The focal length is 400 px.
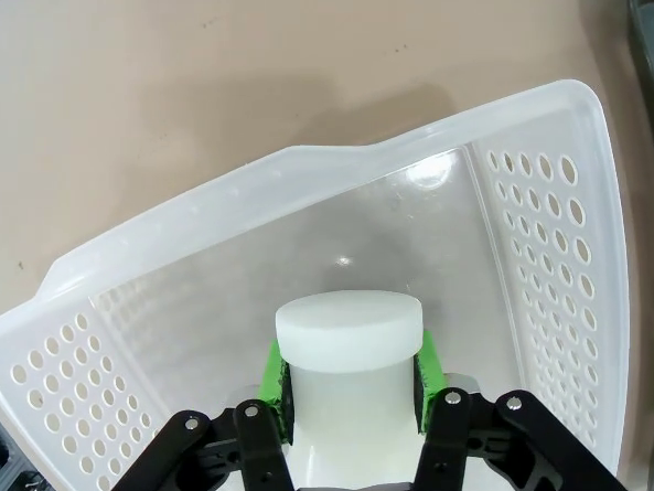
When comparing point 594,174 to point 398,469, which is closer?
point 594,174

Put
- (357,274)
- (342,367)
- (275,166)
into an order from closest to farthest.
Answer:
1. (275,166)
2. (342,367)
3. (357,274)

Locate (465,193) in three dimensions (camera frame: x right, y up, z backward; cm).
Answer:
(5.6, 2.1, -15.3)

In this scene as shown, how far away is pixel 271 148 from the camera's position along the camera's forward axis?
0.488 feet

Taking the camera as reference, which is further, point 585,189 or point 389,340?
point 389,340

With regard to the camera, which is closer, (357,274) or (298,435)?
(298,435)

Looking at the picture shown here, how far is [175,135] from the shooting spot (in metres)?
0.146

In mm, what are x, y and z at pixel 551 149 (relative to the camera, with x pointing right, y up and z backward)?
(61, 26, -95)

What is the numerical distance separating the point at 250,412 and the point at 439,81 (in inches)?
5.13

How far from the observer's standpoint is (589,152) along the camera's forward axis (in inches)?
3.14

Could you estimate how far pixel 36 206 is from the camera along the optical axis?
155mm

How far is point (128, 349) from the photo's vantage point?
17.4 cm

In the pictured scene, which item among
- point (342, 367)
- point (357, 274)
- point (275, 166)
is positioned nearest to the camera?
point (275, 166)

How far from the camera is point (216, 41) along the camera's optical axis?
0.439ft

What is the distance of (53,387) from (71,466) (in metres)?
0.033

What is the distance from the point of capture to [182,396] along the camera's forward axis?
18.2cm

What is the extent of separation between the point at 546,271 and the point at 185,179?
14.2 cm

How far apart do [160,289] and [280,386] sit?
0.082 m

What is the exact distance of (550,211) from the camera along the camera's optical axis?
10.9 cm

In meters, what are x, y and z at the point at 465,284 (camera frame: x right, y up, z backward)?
(0.059, -0.017, -0.164)

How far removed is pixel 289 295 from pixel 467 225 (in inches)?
3.12

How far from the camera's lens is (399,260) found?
0.161m

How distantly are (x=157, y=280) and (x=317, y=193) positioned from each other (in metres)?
0.113
